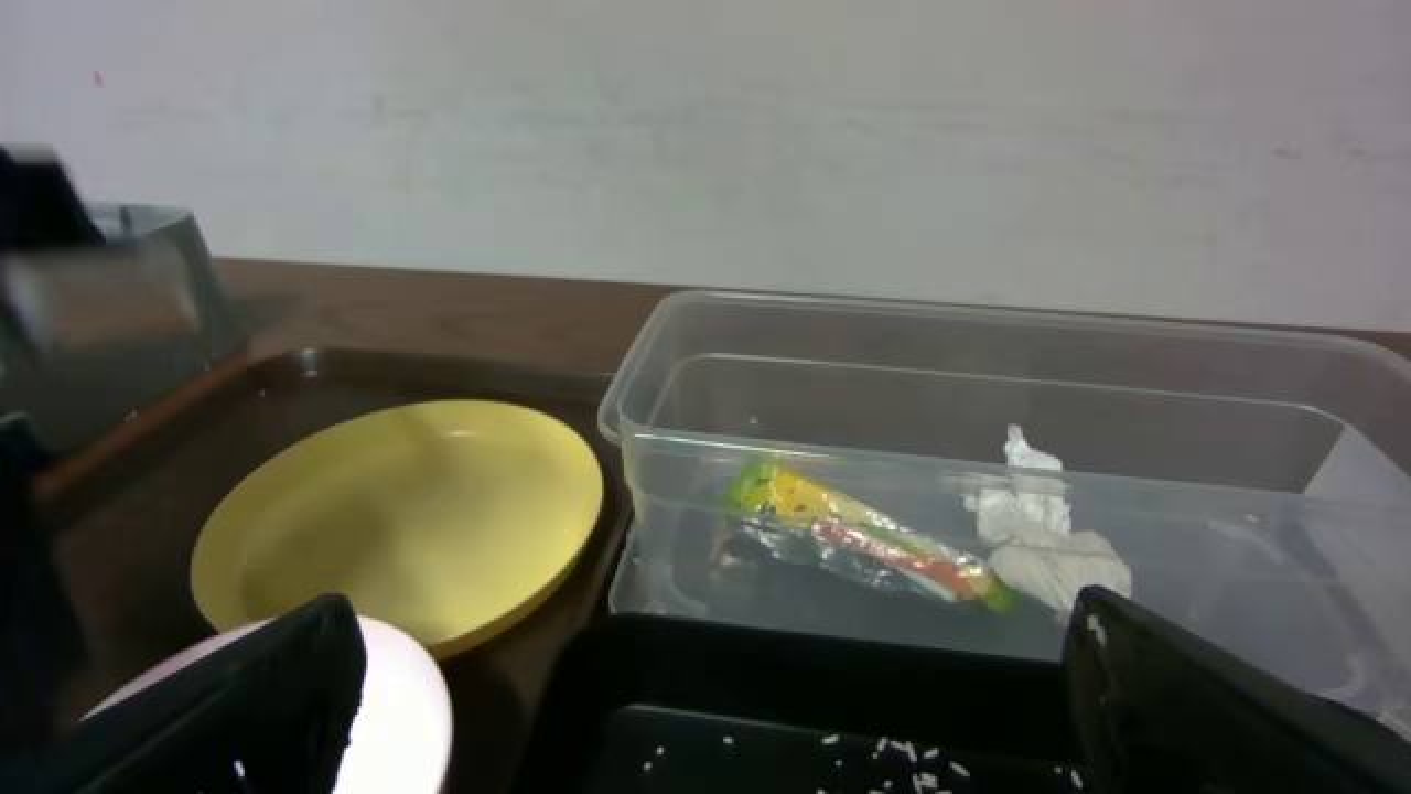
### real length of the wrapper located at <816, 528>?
10.5 centimetres

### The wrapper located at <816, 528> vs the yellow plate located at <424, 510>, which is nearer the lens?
The wrapper

